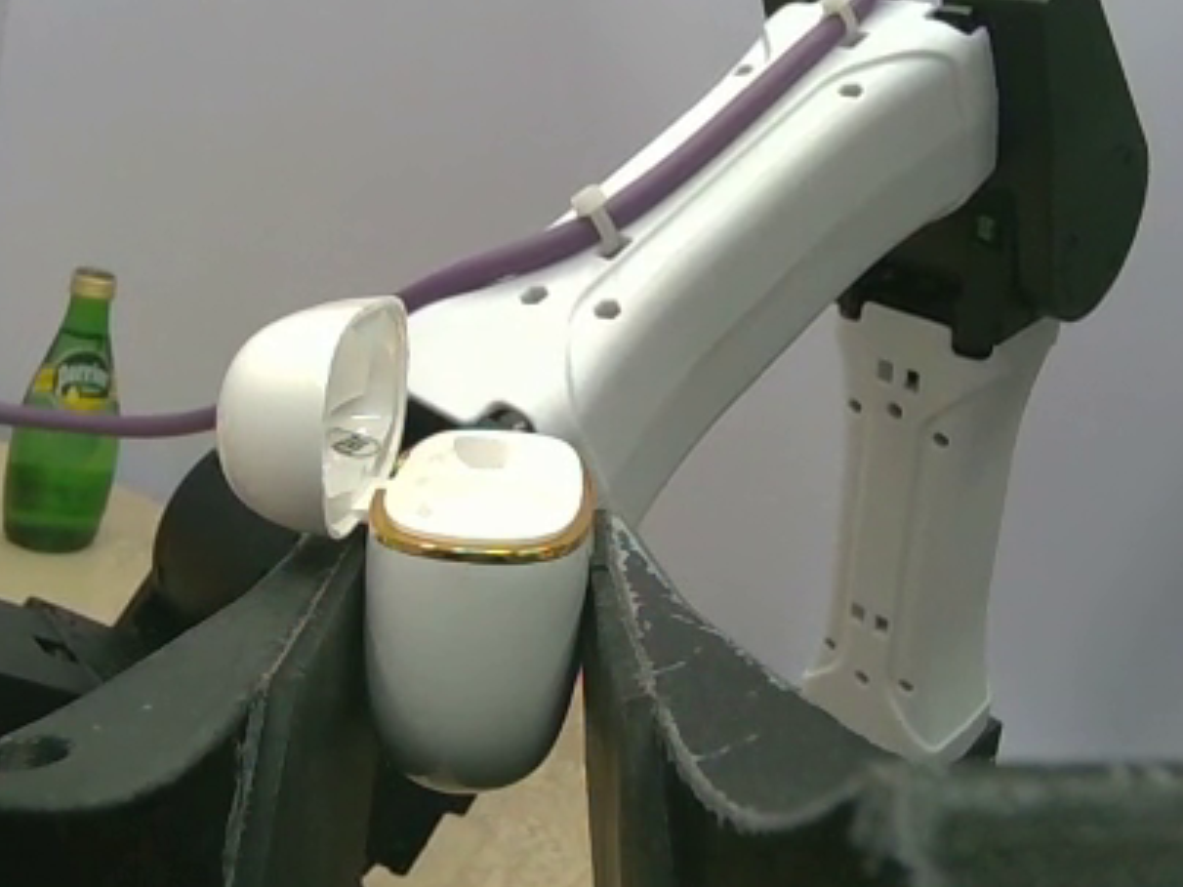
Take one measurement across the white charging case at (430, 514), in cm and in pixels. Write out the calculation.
Physical size ≈ 5.1 cm
Endpoints: (309, 309), (559, 732)
Size in the image = √((559 - 309)² + (732 - 309)²) = 491 px
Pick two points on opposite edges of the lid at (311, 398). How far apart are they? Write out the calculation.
Physical size ≈ 2.4 cm
Endpoints: (311, 308), (311, 531)
Size in the image = 531 - 308 = 223 px
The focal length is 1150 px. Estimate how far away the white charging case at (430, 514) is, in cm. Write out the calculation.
Depth = focal length × physical size / size in the image = 1150 × 5.1 / 491 = 11.9 cm
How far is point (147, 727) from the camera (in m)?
0.079
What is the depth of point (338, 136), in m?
0.853
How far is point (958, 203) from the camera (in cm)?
32.2
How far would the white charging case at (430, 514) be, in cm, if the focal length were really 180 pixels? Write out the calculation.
Depth = focal length × physical size / size in the image = 180 × 5.1 / 491 = 1.9 cm
